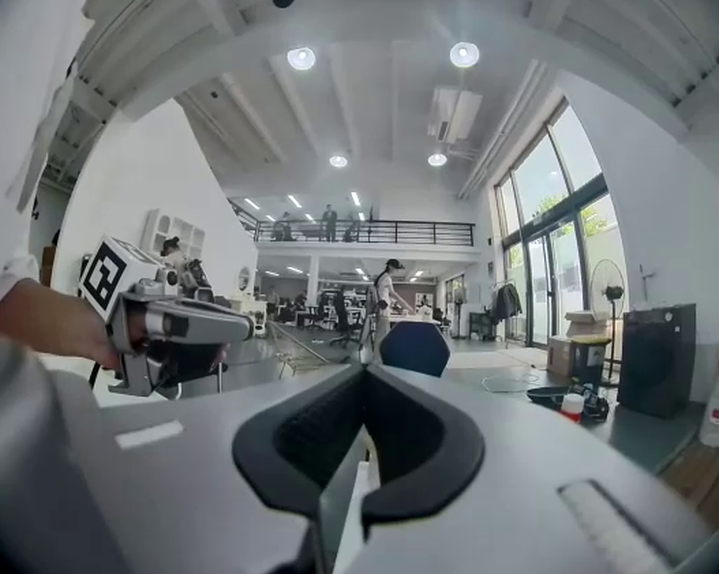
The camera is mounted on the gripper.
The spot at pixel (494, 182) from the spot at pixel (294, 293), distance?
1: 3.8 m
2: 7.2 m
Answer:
2: 7.2 m
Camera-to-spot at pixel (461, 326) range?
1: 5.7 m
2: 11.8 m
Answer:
1: 5.7 m
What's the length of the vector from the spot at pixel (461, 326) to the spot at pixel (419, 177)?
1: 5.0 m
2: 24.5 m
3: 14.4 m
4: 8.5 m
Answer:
1: 5.0 m
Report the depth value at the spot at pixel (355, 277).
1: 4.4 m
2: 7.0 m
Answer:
2: 7.0 m
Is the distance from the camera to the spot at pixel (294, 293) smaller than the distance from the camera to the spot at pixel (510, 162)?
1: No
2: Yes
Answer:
1: No
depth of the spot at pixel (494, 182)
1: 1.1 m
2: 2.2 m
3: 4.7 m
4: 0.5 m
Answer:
3: 4.7 m
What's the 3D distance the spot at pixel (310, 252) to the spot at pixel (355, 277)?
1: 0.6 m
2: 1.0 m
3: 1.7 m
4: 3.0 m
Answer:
3: 1.7 m
